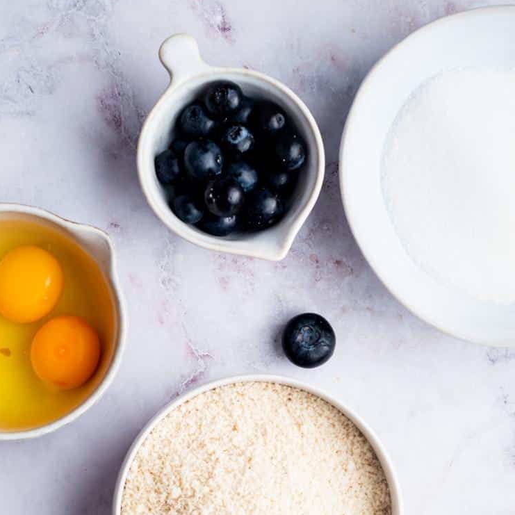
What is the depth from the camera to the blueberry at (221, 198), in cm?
75.2
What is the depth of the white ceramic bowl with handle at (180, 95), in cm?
76.3
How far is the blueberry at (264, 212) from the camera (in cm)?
76.1
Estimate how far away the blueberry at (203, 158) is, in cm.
75.4
